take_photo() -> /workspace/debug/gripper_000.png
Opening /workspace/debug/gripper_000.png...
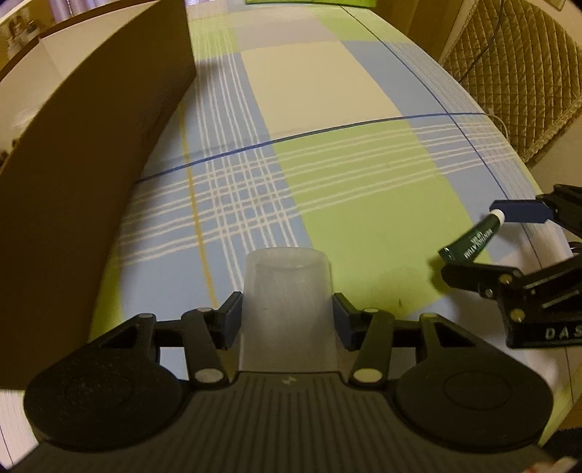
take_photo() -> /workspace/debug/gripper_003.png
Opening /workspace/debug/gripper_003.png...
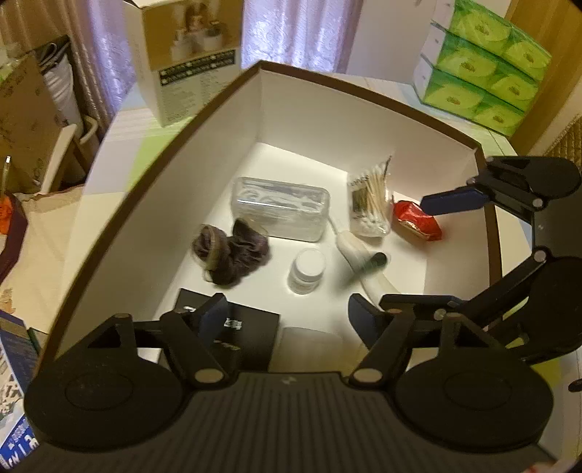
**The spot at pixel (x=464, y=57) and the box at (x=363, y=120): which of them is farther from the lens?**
Of the pair the spot at pixel (x=464, y=57) and the box at (x=363, y=120), the one farther out is the spot at pixel (x=464, y=57).

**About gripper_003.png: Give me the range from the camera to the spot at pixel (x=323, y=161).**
The spot at pixel (x=323, y=161) is at a depth of 12.9 in.

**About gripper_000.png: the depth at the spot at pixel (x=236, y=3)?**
The spot at pixel (x=236, y=3) appears at a camera distance of 15.2 in.

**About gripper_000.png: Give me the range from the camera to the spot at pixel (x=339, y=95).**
Looking through the camera, the spot at pixel (x=339, y=95) is about 10.4 in away.

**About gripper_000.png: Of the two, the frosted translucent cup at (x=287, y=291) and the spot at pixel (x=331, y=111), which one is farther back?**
Comparing the spot at pixel (x=331, y=111) and the frosted translucent cup at (x=287, y=291), the more distant object is the spot at pixel (x=331, y=111).

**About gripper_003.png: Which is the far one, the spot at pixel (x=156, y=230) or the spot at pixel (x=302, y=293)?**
Checking the spot at pixel (x=156, y=230) against the spot at pixel (x=302, y=293), the farther from the camera turns out to be the spot at pixel (x=302, y=293).

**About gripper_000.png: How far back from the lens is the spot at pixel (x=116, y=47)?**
The range from the camera to the spot at pixel (x=116, y=47) is 4.9 in.

